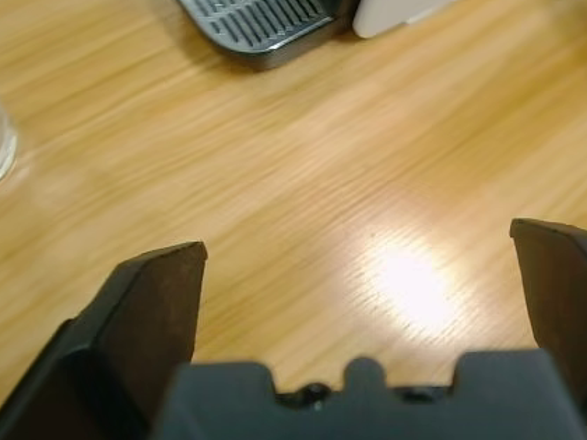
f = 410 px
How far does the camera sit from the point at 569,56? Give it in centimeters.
Approximately 33.3 centimeters.
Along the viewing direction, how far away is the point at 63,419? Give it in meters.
Approximately 0.072 meters.
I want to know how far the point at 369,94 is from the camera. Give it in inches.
Approximately 11.7 inches.
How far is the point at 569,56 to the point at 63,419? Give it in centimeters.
Approximately 40.9 centimeters.
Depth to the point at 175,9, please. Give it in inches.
Approximately 11.4 inches.
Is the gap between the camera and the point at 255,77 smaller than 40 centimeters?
Yep.
